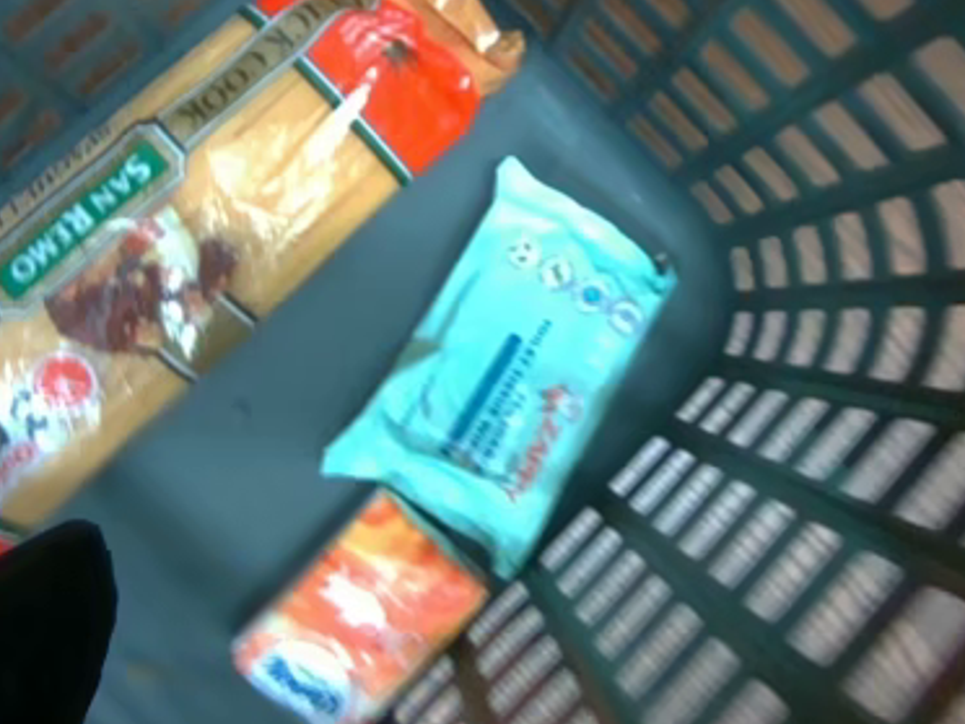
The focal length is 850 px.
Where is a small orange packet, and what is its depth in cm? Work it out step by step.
Pixel: (330, 650)
Edges: (306, 572), (414, 677)
Apparent size = √((414 - 306)² + (677 - 572)²) = 151 px
Real size ≈ 5.2 cm
Depth = focal length · real size / apparent size = 850 · 5.2 / 151 = 29.3 cm
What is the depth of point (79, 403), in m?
0.283
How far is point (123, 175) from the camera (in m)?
0.284
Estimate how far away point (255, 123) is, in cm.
29.2
